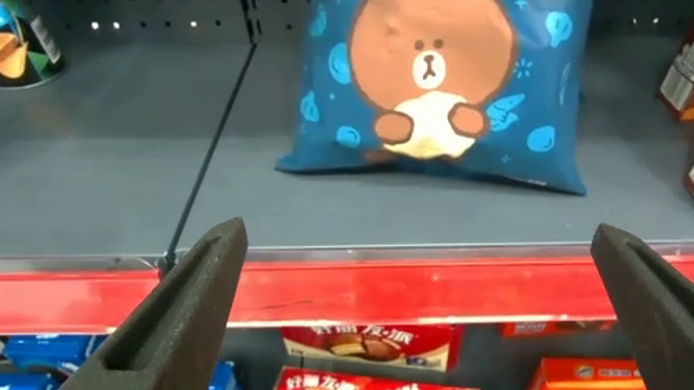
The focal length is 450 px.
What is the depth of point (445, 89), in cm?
25.1
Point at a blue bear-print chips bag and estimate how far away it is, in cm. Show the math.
Pixel: (440, 83)
Edge pixels: (302, 86), (578, 96)
Apparent size = √((578 - 302)² + (96 - 86)²) = 276 px
Physical size ≈ 16.7 cm
Depth = focal length · physical size / apparent size = 450 · 16.7 / 276 = 27.2 cm
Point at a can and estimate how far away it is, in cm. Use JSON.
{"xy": [3, 39], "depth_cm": 37.2}
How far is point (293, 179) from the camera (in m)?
0.307
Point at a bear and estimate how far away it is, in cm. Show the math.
Pixel: (430, 47)
Edge pixels: (353, 79), (508, 79)
Apparent size = 508 - 353 = 155 px
Physical size ≈ 8.5 cm
Depth = focal length · physical size / apparent size = 450 · 8.5 / 155 = 24.7 cm
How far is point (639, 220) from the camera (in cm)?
28.4
